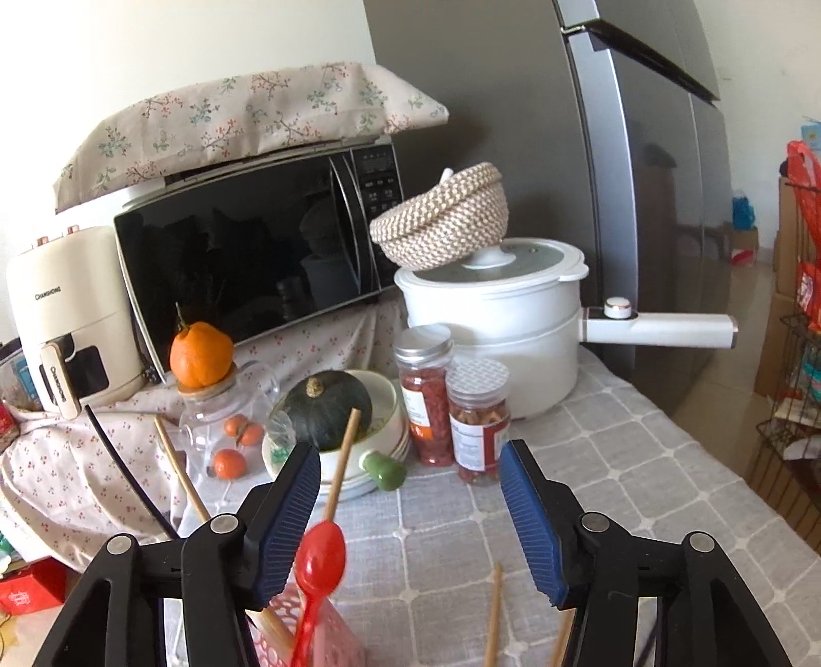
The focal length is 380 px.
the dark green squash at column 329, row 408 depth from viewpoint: 36.4 centimeters
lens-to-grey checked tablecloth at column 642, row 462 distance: 33.0 centimeters
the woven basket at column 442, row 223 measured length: 16.1 centimeters
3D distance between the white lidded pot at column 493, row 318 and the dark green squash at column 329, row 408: 18.8 centimeters
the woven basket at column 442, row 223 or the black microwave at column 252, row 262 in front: The woven basket
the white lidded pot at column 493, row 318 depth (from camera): 37.7 centimeters
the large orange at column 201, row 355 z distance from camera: 36.8 centimeters
